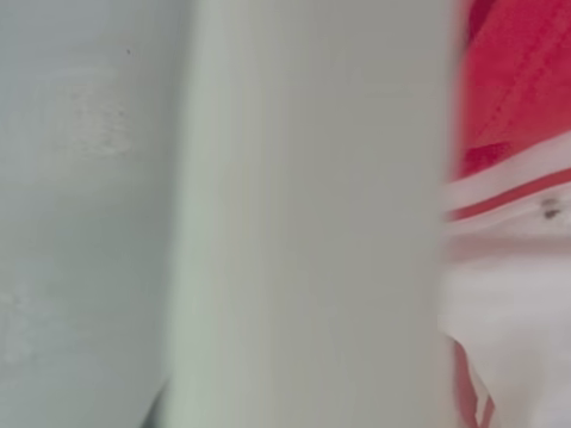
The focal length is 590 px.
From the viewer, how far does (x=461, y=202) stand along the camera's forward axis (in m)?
0.181

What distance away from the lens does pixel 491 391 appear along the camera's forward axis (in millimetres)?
188

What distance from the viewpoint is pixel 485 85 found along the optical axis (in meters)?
0.166

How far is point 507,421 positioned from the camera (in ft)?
0.613

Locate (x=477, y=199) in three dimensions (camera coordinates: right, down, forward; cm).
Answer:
(5.9, -0.4, 18.0)

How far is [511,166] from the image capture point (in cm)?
17.4

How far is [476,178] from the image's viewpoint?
0.182 m

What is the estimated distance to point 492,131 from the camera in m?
0.172

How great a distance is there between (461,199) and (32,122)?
0.130 m

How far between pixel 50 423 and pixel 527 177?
159 mm

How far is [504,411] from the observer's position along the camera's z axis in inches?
7.35

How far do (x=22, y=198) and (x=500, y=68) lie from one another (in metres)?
0.140

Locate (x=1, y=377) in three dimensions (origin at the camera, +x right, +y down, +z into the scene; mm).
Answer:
(-83, 48, 166)

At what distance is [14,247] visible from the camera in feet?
0.555

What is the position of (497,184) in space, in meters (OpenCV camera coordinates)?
(0.064, -0.009, 0.177)
